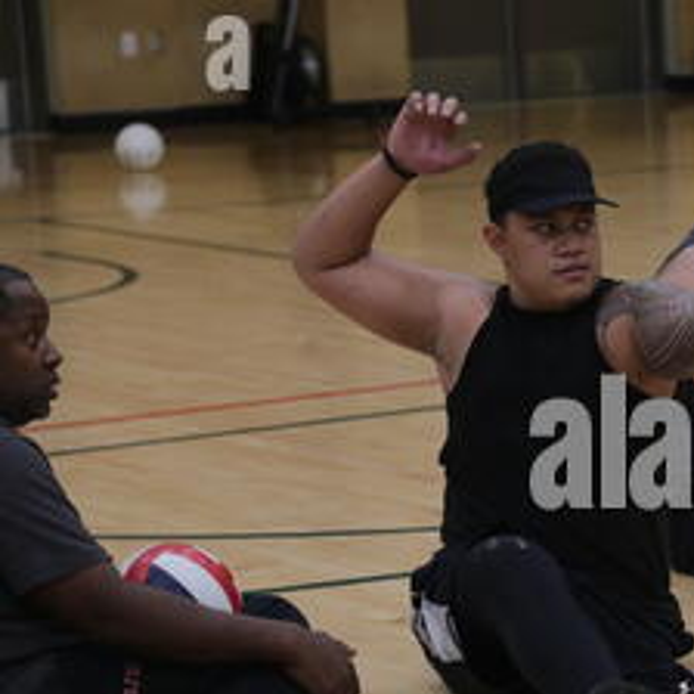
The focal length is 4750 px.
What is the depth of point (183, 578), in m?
8.308
